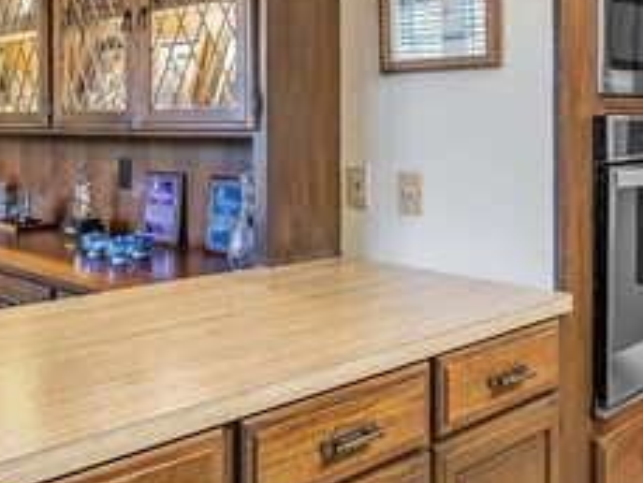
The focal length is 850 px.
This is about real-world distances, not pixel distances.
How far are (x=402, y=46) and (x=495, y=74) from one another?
267 mm

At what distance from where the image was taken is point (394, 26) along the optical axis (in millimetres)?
2323

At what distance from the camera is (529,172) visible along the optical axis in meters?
2.15

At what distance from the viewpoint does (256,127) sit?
89.3 inches

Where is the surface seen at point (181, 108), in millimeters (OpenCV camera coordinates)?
(-417, -393, 2464)

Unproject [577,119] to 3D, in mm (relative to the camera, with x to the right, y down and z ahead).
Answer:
(577, -296, 2130)

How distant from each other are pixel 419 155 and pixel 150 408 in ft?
4.26

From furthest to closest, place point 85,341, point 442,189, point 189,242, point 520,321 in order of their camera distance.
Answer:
point 189,242 → point 442,189 → point 520,321 → point 85,341

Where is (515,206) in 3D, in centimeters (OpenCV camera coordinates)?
(44, -10, 218)

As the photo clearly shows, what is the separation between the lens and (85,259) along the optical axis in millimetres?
2611

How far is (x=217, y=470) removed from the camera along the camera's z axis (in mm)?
1316

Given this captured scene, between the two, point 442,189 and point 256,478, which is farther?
point 442,189

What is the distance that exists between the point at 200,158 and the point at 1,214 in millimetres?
1136

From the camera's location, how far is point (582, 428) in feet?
7.37

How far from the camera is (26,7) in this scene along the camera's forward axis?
300cm

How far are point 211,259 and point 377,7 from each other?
0.92 metres

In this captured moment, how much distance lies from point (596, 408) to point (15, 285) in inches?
63.0

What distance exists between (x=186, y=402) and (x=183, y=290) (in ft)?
2.57

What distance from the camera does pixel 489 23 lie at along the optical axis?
7.04ft

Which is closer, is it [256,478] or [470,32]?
[256,478]

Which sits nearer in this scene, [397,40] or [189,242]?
[397,40]

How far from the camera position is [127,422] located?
1.17 meters

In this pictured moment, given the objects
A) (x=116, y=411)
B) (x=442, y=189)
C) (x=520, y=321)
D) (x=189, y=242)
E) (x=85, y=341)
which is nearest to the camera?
(x=116, y=411)
